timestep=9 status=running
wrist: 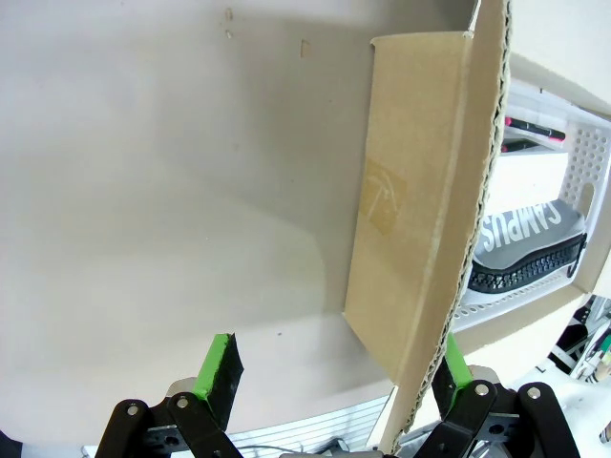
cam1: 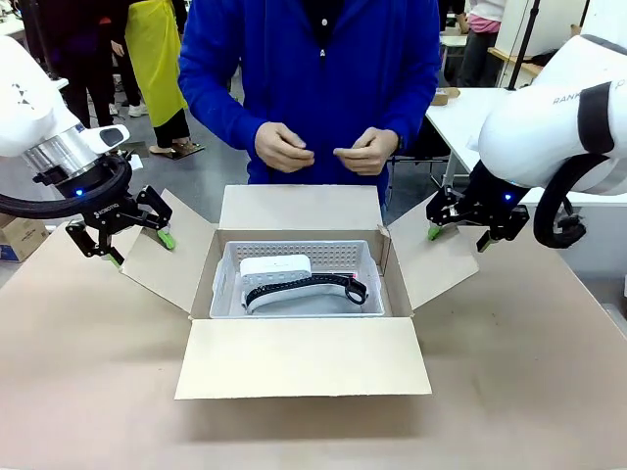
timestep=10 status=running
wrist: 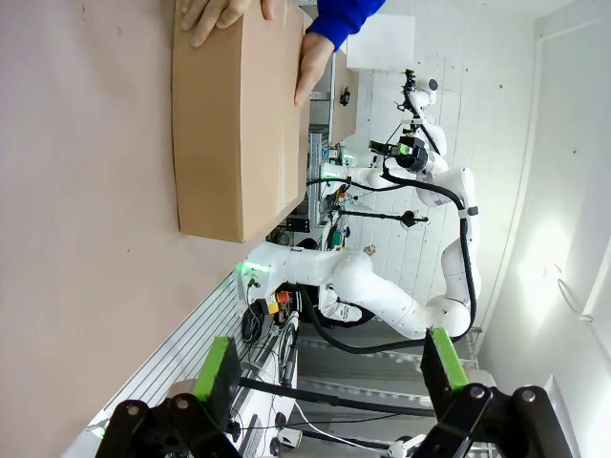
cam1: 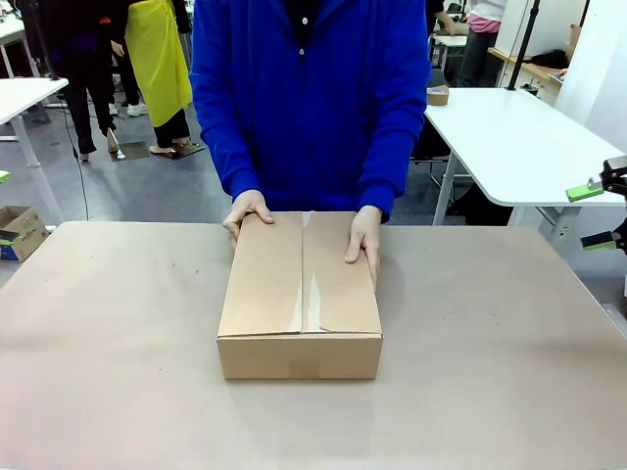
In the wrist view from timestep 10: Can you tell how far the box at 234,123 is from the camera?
Judging by eye, the box at 234,123 is 39.4 centimeters from the camera.

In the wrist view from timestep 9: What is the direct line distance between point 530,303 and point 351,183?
The real-world distance between point 530,303 and point 351,183 is approximately 26.7 centimeters.

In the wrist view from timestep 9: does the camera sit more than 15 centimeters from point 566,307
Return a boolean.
True

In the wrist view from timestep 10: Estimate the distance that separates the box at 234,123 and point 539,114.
Point 539,114 lies at a distance from the box at 234,123 of about 311.0 centimeters.

